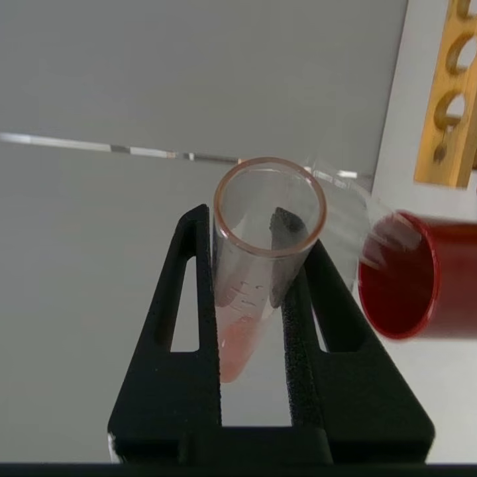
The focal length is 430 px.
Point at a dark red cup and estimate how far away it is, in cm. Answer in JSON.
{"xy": [460, 285], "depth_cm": 24.1}
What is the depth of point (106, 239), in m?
0.431
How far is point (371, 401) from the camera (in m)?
0.071
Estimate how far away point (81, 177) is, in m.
0.412
